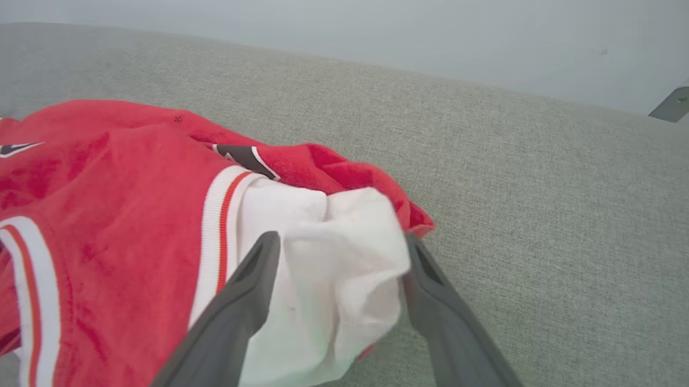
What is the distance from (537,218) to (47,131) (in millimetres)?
340

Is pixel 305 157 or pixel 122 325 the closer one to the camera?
pixel 122 325

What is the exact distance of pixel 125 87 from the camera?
0.297 m

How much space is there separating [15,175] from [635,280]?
367 millimetres

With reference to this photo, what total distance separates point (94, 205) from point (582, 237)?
0.276 m

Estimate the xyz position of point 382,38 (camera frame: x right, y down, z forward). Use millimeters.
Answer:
(49, -203, 418)

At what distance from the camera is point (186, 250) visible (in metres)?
0.137

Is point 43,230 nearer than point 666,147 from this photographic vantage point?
Yes

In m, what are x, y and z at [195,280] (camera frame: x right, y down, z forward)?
(-0.065, 0.038, 0.132)

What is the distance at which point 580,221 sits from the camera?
19.3 cm

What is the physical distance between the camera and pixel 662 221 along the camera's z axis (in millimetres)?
192

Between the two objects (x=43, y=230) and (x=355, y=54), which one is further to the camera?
(x=355, y=54)

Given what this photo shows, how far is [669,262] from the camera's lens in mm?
178

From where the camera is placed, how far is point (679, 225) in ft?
0.625

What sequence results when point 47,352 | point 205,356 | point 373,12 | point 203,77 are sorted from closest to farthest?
point 205,356 → point 47,352 → point 203,77 → point 373,12

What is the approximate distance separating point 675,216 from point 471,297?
15.0 centimetres

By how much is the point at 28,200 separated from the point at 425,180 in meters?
0.245

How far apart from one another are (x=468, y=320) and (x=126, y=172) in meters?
0.177

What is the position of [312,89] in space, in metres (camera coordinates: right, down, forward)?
(-0.029, -0.092, 0.279)

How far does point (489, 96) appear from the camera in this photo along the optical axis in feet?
0.884

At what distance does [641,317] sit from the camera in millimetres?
161

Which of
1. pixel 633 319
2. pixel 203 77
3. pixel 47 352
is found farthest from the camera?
pixel 203 77

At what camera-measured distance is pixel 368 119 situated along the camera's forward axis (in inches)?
9.93
